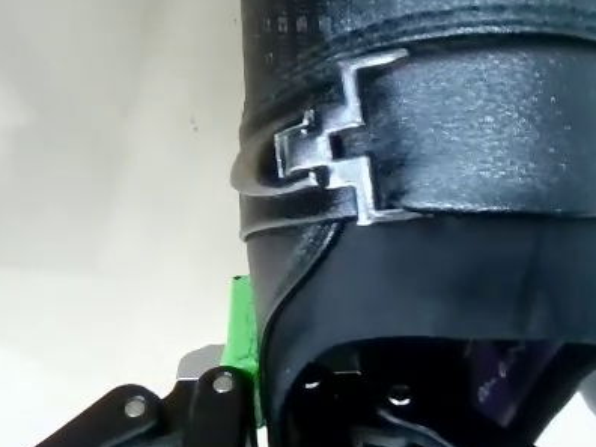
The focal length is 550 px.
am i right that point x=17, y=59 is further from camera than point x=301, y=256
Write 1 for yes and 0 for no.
1
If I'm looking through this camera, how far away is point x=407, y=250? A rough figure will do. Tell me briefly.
That's 77 mm.
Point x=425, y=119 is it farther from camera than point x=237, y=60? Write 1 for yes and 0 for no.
0
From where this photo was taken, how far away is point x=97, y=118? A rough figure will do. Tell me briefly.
Its depth is about 149 mm.
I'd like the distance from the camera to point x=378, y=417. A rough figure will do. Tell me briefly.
It's about 99 mm away.
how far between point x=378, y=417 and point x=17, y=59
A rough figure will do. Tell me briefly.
129 mm
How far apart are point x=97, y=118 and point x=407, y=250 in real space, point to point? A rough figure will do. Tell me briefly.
About 108 mm, straight-line.
